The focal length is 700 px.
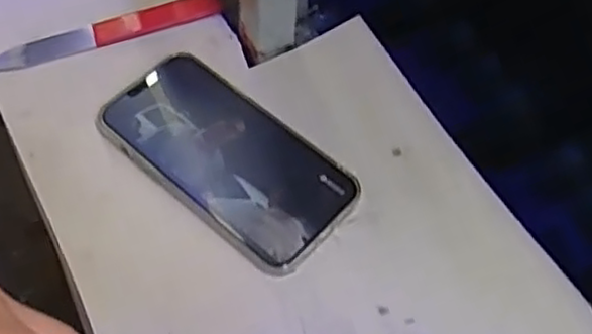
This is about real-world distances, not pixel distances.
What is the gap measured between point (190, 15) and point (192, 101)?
3.31 inches

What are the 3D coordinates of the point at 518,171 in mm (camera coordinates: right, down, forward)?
(165, 3, 531)

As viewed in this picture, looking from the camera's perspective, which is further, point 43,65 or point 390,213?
point 43,65

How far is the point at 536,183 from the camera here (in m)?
0.522

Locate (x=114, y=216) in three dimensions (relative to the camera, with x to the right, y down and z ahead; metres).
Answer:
(-0.106, 0.029, 0.409)

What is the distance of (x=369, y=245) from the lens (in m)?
0.417

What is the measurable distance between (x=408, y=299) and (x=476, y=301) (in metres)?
0.038

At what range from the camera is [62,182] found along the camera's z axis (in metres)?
0.424

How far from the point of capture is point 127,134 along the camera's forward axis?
1.419ft

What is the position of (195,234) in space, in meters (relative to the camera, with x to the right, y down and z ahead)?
(-0.059, 0.039, 0.407)

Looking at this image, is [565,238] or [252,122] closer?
[252,122]

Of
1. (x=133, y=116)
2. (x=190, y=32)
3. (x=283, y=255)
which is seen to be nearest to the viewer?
(x=283, y=255)

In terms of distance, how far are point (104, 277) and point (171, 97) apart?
0.127m

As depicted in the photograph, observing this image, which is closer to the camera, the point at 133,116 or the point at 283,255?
the point at 283,255

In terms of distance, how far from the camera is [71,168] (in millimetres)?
430

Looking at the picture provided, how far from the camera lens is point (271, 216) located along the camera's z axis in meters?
0.411

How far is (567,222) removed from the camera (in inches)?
19.97

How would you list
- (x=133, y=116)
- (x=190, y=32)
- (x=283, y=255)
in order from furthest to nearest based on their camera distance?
(x=190, y=32), (x=133, y=116), (x=283, y=255)

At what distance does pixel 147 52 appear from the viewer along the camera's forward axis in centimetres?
47.8

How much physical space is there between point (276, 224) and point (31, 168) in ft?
0.519

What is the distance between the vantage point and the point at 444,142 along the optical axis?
446 millimetres

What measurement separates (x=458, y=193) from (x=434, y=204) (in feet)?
0.055

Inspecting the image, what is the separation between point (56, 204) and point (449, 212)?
0.235 metres
